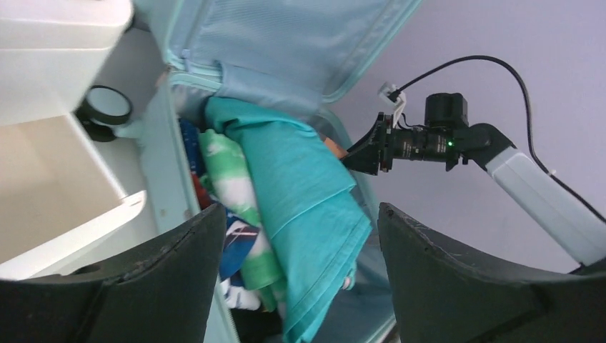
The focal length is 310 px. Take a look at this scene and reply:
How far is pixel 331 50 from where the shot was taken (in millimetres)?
566

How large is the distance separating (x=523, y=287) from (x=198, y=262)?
9.6cm

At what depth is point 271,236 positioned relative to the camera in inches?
14.02

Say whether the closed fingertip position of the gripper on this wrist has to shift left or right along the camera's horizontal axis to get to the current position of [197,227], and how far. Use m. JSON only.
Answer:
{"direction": "left", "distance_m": 0.037}

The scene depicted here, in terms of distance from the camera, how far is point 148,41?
534mm

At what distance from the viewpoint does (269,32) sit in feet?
1.501

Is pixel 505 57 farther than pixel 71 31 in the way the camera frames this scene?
Yes

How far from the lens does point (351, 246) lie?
1.229 ft

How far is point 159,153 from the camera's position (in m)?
0.361

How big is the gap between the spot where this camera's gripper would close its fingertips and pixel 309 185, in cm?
23.7

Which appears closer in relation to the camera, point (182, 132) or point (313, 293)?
point (313, 293)

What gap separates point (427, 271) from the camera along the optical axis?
8.9 cm

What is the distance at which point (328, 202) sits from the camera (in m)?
0.389

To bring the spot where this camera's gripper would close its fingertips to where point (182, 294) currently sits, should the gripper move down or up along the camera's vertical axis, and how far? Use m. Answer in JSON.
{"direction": "down", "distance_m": 0.020}

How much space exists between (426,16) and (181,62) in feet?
1.997

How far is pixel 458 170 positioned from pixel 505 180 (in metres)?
0.275

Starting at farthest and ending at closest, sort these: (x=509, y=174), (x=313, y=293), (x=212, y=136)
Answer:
(x=509, y=174)
(x=212, y=136)
(x=313, y=293)

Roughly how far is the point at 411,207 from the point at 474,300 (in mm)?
769

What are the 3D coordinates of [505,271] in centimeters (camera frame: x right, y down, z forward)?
(4.4, 2.1, 6.6)

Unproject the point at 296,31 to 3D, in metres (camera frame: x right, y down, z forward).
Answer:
(-0.013, -0.224, 0.485)

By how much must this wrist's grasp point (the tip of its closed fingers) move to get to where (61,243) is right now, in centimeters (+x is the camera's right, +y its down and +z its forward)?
(-15.2, 2.7, 4.2)

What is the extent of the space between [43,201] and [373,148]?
18.11 inches

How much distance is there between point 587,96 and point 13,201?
86.3 centimetres

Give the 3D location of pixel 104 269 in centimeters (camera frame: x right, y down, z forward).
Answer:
(-4.7, 2.3, 7.2)

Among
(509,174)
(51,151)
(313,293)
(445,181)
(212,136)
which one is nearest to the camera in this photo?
(51,151)

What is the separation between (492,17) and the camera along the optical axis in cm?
66.1

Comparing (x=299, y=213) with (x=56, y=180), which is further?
(x=299, y=213)
